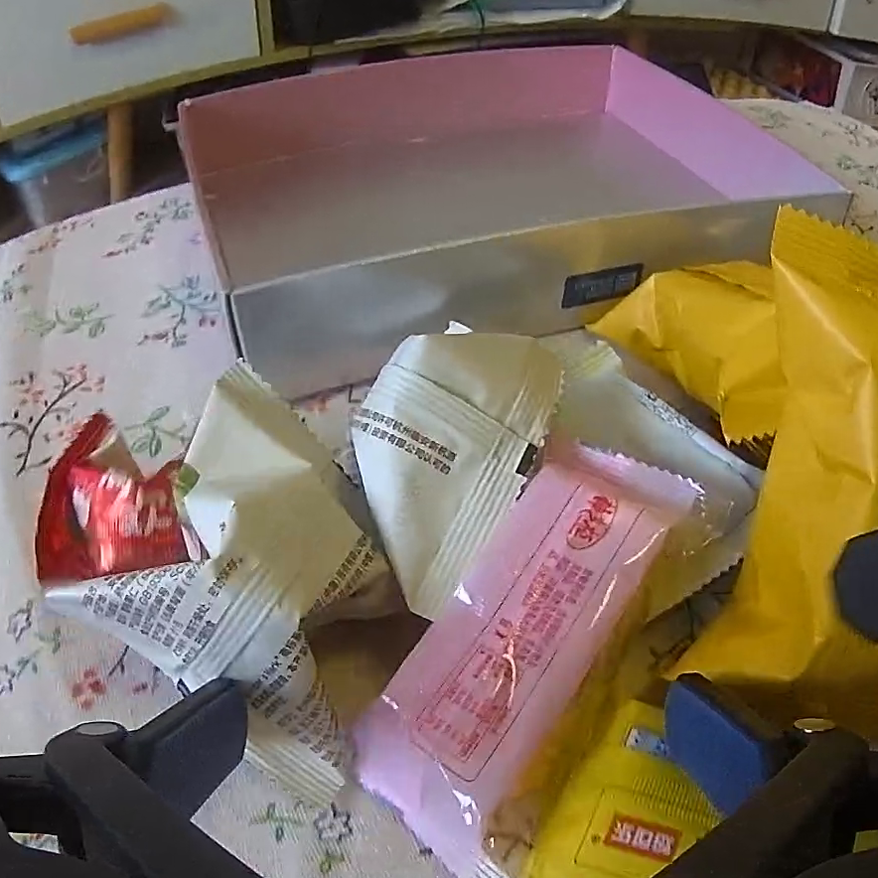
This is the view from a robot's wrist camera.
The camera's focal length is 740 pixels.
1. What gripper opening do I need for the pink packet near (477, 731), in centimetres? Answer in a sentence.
The pink packet near (477, 731) is approximately 4.3 centimetres in width.
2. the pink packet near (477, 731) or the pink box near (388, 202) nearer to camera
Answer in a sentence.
Of the pink packet near (477, 731) and the pink box near (388, 202), nearest the camera position is the pink packet.
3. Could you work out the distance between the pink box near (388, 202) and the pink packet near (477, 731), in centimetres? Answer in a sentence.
Going straight from the pink box near (388, 202) to the pink packet near (477, 731) covers 25.1 centimetres.
